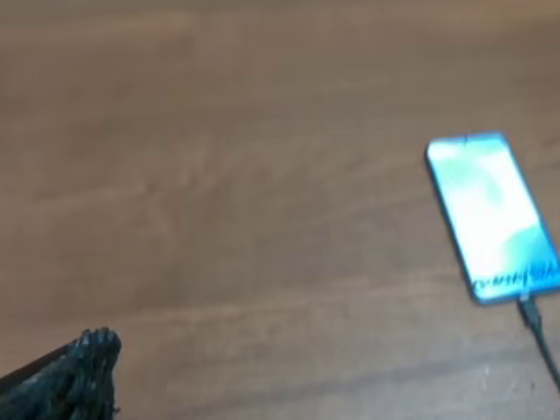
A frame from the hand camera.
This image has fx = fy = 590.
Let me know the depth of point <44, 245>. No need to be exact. 49 cm from the camera.
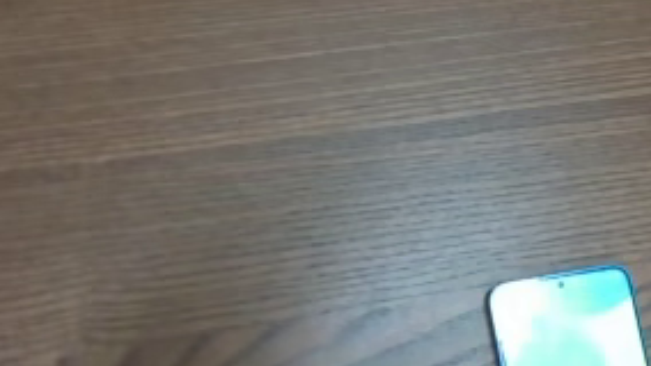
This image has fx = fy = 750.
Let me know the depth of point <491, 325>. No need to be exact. 36 cm from the camera.
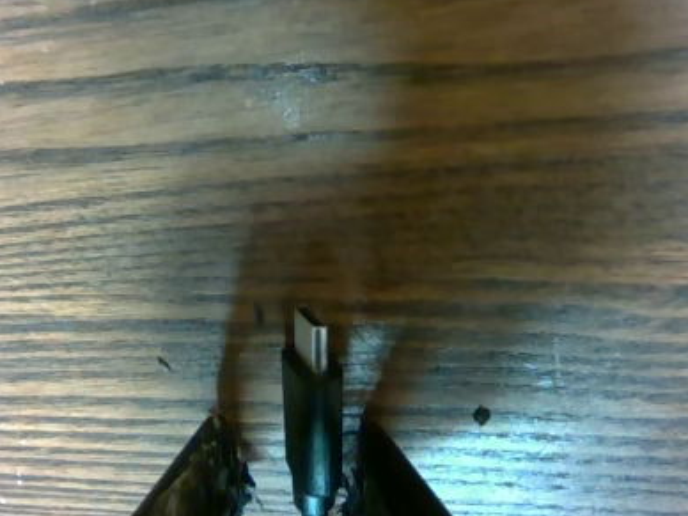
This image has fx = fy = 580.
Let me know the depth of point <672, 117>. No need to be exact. 7 cm from the camera.
